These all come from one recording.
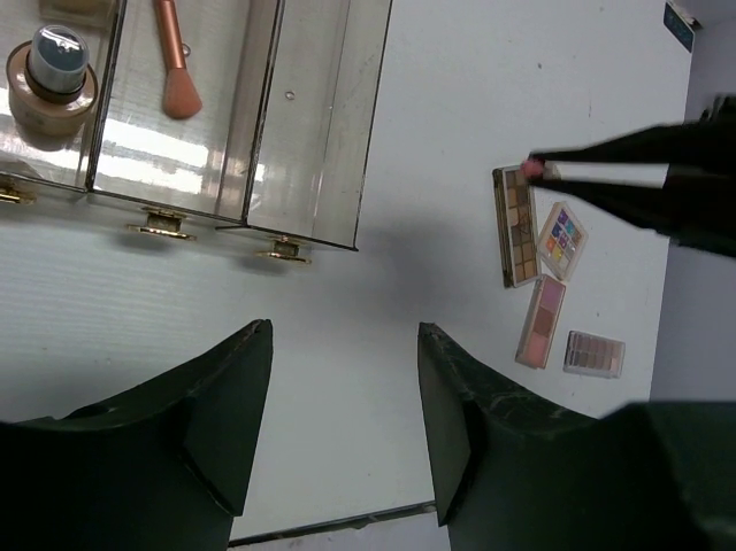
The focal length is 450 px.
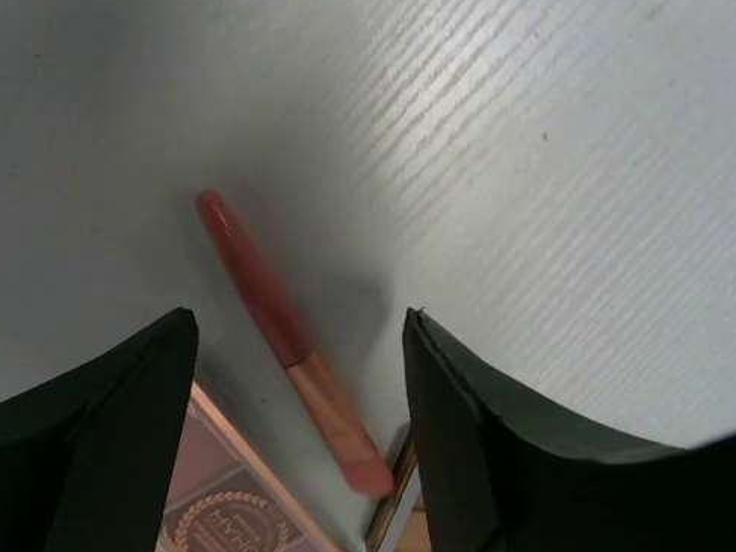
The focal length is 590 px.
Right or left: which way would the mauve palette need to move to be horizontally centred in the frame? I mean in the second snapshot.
right
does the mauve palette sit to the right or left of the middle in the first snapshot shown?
right
